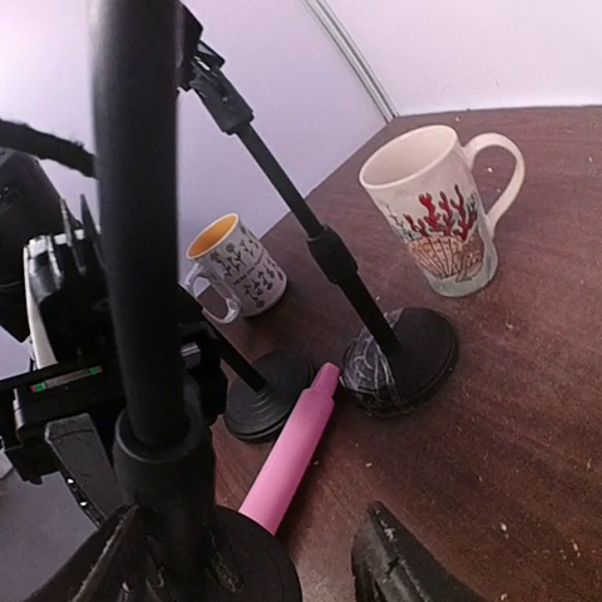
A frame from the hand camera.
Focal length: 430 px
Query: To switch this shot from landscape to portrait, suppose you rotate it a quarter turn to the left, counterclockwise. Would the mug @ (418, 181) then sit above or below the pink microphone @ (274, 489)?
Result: above
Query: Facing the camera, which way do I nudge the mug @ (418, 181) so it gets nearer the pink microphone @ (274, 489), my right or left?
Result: right
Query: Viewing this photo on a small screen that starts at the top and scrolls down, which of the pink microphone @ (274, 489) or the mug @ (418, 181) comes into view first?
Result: the mug
